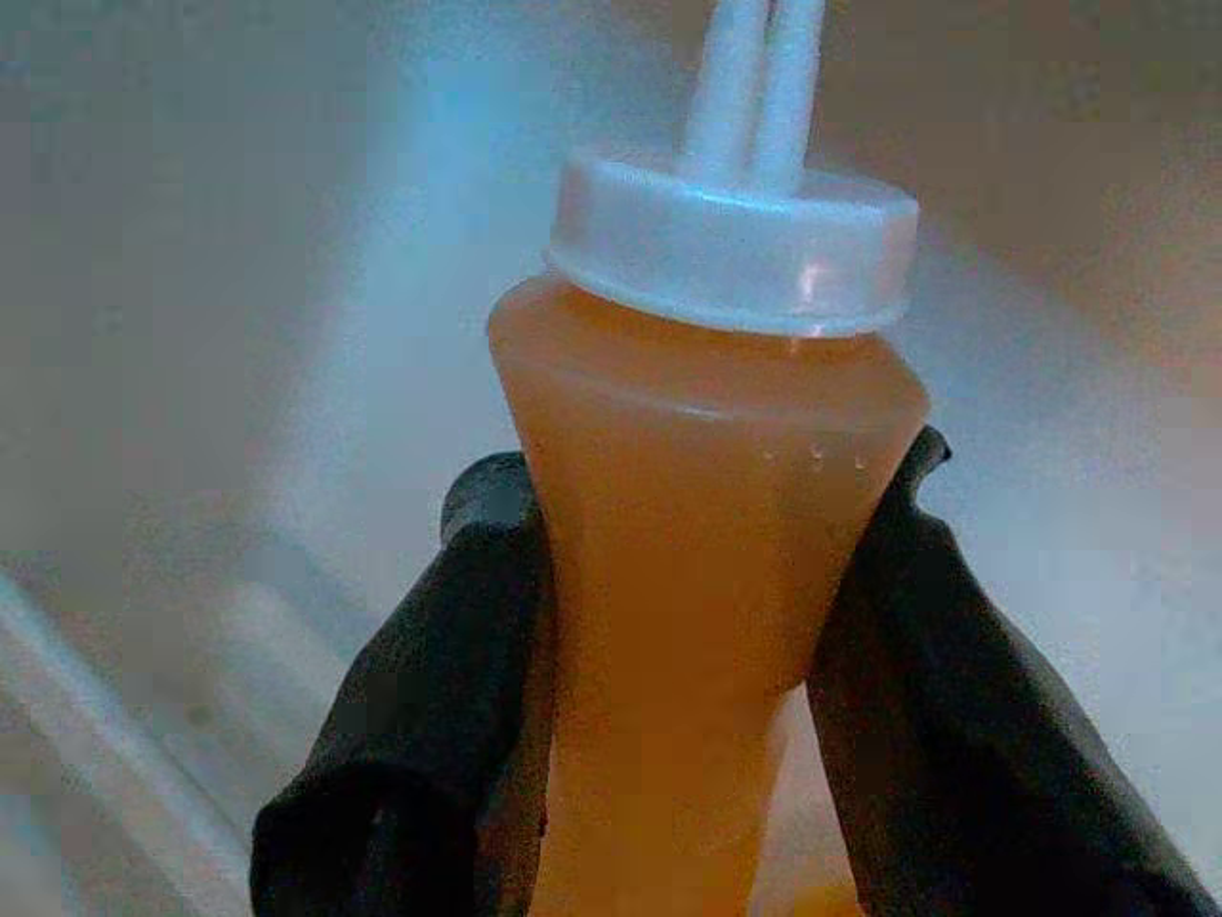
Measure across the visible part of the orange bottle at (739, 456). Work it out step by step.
True size ≈ 3.2 cm
Opposite edges: (532, 469), (905, 447)
Size in pixels = √((905 - 532)² + (469 - 447)²) = 374 px
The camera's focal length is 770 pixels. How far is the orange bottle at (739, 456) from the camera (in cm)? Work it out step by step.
Depth = focal length × true size / size in pixels = 770 × 3.2 / 374 = 6.6 cm
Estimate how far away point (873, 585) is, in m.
0.066
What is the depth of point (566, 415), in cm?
6.4
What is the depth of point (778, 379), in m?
0.062
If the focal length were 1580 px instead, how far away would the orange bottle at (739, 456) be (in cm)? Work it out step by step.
Depth = focal length × true size / size in pixels = 1580 × 3.2 / 374 = 13.5 cm
